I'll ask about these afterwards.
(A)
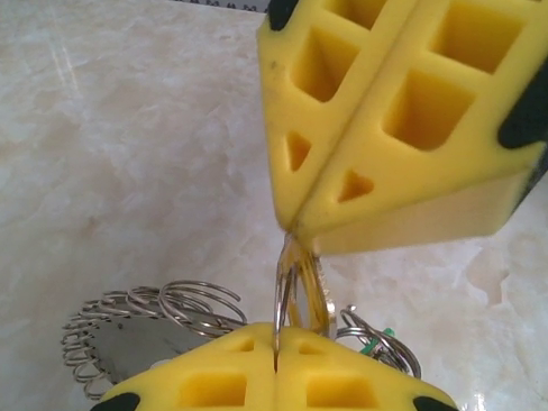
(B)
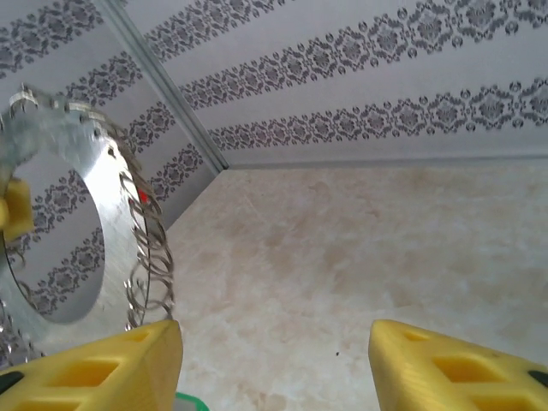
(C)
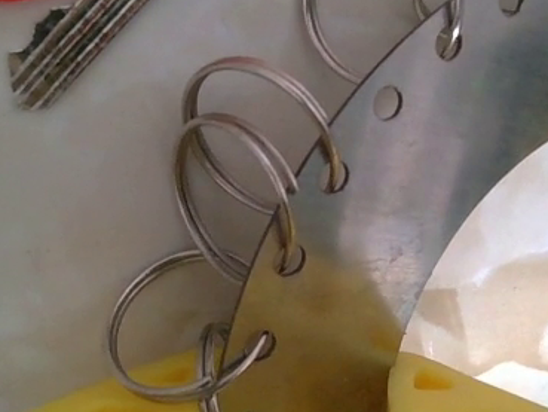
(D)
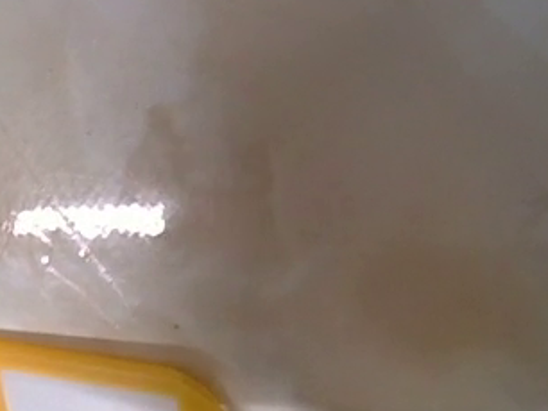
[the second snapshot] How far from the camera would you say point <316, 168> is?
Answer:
72.1cm
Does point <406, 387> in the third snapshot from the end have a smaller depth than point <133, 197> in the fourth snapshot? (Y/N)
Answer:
Y
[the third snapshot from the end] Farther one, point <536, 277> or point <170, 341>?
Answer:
Point <536, 277>
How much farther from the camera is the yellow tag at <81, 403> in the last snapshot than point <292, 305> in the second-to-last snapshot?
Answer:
2.8cm
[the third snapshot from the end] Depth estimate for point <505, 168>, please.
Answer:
47.5cm
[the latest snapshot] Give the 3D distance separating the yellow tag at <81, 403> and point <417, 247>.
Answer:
5.6cm
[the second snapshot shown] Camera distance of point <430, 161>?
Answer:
56.5cm
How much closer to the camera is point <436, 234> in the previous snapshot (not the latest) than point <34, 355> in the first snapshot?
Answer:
18.0cm
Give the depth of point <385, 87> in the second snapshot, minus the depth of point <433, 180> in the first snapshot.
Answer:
48.3cm
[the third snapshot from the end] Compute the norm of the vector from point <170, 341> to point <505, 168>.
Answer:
53.6cm
